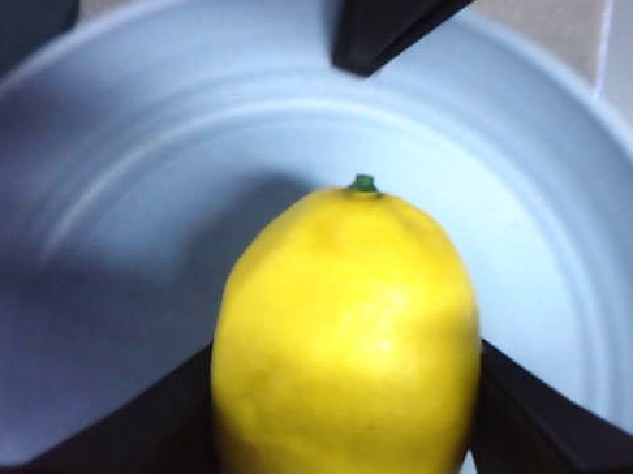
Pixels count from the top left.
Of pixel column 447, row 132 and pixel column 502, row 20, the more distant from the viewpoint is pixel column 502, row 20.
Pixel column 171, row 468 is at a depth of 94 mm.
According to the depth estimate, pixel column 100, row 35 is 162 mm from the camera.
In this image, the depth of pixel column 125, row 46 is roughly 166 mm.
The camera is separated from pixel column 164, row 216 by 190 mm.
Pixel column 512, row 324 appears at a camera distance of 186 mm.
